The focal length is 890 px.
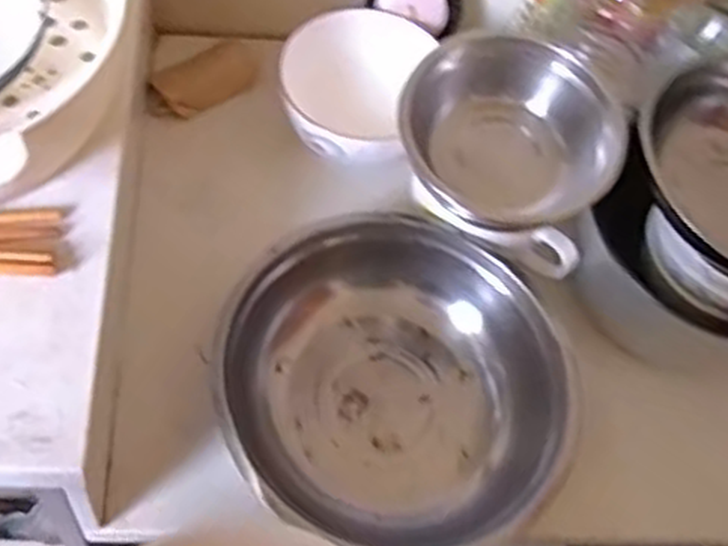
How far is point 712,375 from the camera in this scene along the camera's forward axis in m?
0.771

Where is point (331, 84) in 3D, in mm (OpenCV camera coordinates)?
(-31, -172, 792)

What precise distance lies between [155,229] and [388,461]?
281mm

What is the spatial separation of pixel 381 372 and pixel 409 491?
94 mm

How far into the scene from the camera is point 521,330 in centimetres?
67.7

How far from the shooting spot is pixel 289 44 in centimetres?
77.1

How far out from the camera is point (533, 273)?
2.503 feet

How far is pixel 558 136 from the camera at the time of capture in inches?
27.87

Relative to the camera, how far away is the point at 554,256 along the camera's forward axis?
736 mm

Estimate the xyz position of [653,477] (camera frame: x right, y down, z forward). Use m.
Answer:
(0.220, 0.154, 0.739)

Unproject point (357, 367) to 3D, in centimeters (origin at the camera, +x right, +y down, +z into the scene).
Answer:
(-0.8, 7.3, 73.1)

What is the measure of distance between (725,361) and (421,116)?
31.9 centimetres

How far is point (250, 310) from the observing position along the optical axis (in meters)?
0.688

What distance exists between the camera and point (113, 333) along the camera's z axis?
2.321 ft

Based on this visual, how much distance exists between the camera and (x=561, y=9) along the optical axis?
2.395 feet

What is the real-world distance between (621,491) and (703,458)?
77mm

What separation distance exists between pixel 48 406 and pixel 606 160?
0.427 m
